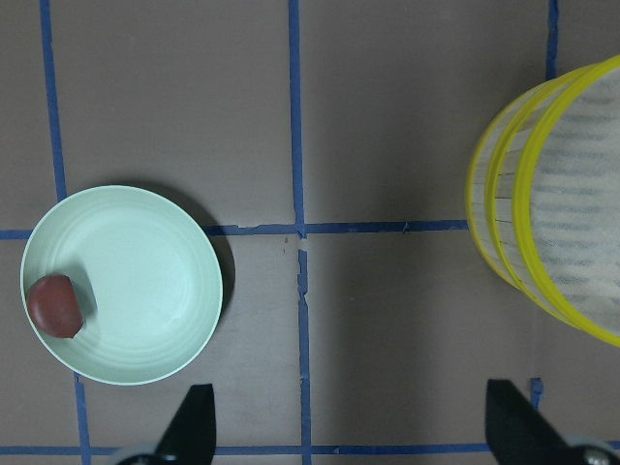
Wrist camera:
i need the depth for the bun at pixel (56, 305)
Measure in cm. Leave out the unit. 43.0
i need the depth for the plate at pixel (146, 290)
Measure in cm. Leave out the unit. 46.4
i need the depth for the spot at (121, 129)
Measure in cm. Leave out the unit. 44.8
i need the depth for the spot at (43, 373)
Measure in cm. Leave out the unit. 48.2
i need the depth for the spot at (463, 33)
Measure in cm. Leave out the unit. 43.0
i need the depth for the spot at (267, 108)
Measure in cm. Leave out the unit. 44.3
